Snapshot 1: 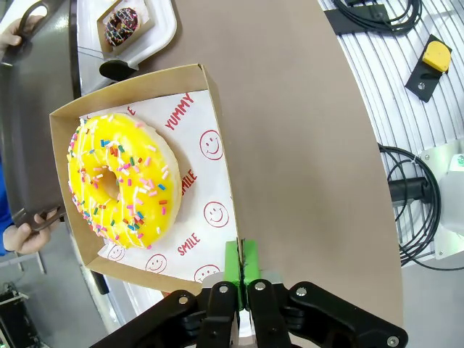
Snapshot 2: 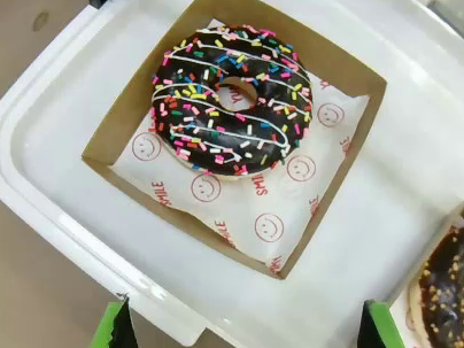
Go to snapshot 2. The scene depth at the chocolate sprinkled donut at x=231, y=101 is 25 centimetres.
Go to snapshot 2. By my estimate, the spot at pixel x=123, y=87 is 25 centimetres from the camera.
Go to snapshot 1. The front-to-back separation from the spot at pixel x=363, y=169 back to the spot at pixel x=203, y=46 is 8 centimetres.
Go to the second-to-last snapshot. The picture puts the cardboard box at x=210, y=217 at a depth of 17 centimetres.
